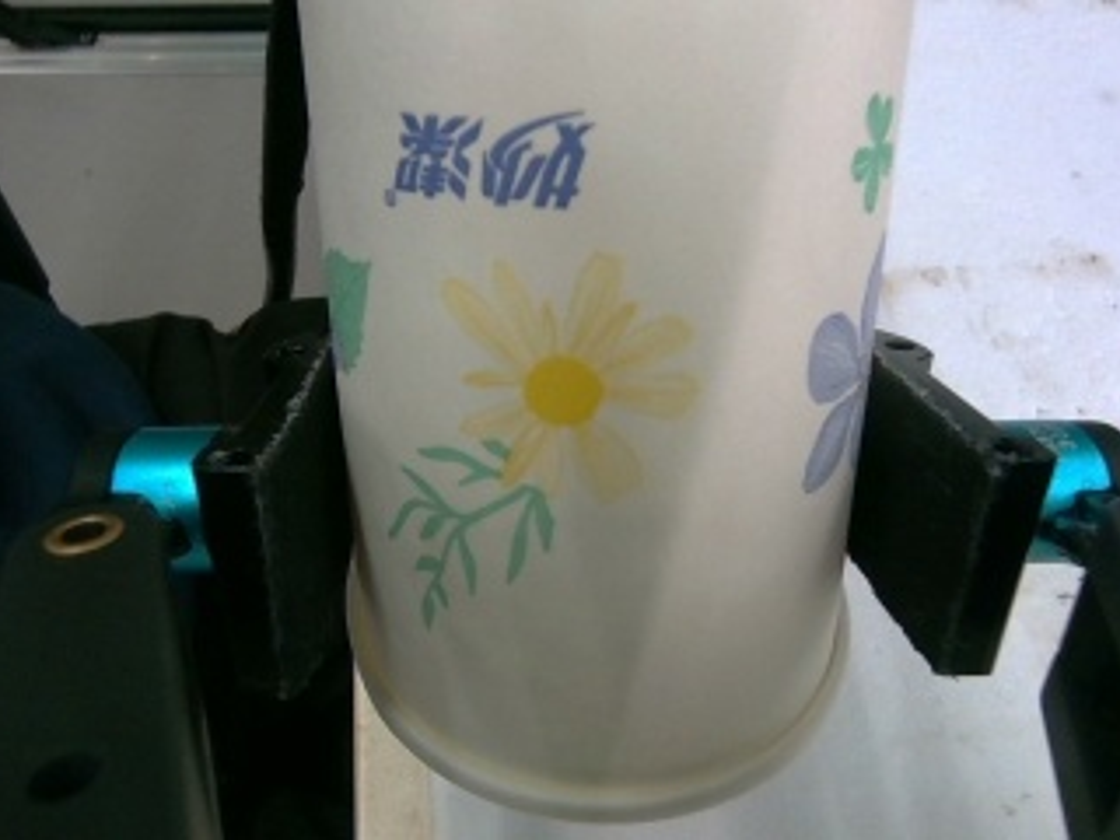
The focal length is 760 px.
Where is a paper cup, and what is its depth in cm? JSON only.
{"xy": [603, 166], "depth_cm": 6.4}
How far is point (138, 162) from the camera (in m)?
1.14
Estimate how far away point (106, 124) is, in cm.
118.2
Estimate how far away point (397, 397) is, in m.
0.08
